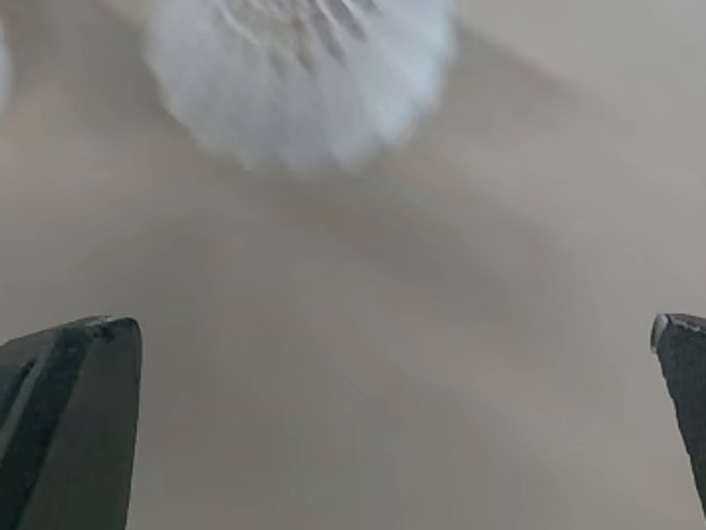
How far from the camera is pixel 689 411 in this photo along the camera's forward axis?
9.6 cm

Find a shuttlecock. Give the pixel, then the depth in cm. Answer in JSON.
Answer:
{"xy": [304, 36], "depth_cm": 18.6}

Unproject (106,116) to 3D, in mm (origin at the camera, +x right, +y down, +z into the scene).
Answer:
(-59, -35, 182)

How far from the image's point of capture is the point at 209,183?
0.18 metres

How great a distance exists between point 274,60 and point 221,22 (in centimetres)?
2.0

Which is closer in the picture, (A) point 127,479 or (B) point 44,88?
(A) point 127,479

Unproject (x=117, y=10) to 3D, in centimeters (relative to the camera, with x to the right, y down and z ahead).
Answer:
(-6.1, -6.6, 19.9)

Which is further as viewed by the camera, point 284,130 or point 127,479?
point 284,130

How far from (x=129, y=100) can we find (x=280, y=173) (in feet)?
0.14

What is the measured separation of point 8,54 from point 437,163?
4.25 inches

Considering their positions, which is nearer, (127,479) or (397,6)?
(127,479)

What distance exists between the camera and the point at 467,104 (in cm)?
19.6

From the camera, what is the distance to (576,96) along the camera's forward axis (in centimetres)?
20.1

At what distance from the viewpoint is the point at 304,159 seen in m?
0.18

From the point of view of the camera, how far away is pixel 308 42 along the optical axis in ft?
0.61

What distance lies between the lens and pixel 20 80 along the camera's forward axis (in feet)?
0.60

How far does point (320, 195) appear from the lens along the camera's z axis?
7.01 inches

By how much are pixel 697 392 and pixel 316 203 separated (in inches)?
3.97
